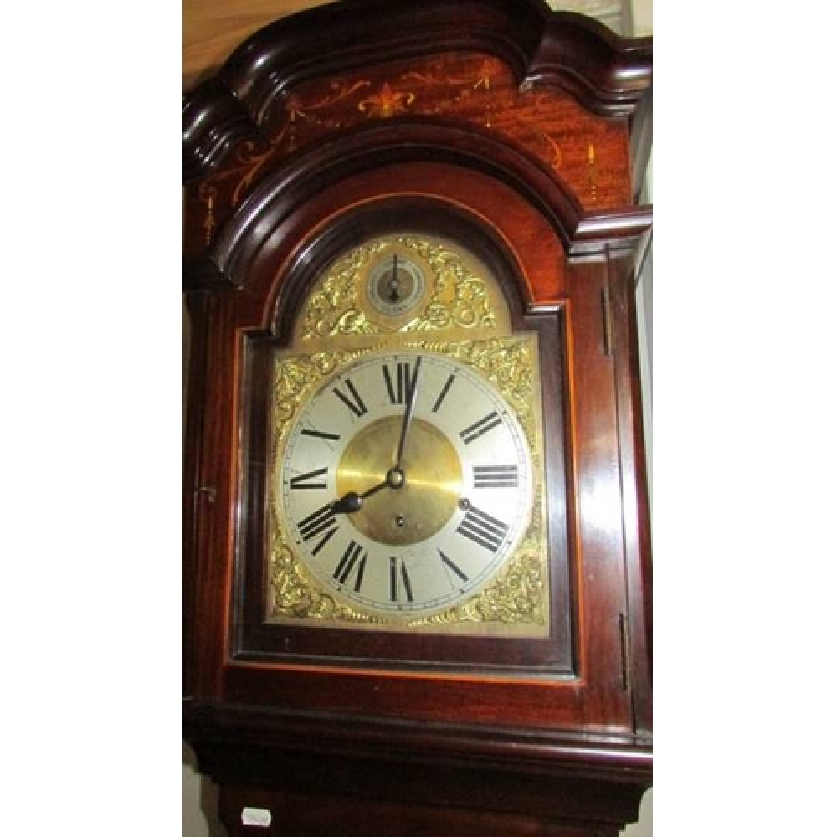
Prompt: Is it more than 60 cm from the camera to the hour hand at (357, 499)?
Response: yep

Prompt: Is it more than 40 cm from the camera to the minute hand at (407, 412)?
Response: yep

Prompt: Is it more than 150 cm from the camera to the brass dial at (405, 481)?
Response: nope

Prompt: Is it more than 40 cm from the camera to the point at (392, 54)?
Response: yep

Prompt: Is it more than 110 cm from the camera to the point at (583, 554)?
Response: nope

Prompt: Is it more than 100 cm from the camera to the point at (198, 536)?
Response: nope

